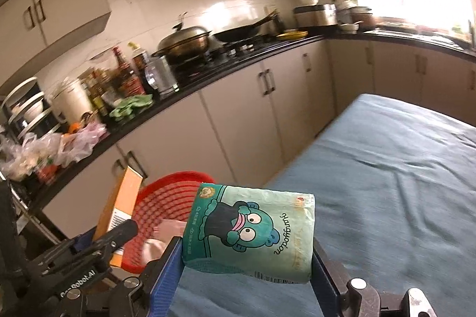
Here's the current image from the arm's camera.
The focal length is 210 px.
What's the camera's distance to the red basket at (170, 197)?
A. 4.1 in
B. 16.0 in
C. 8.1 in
B. 16.0 in
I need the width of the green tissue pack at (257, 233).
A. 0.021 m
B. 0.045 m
B. 0.045 m
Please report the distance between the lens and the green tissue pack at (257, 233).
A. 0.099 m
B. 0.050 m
A. 0.099 m
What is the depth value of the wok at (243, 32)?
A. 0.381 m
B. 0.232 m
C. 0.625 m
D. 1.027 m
D. 1.027 m
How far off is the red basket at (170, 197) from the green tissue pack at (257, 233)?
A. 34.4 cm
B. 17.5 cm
A. 34.4 cm
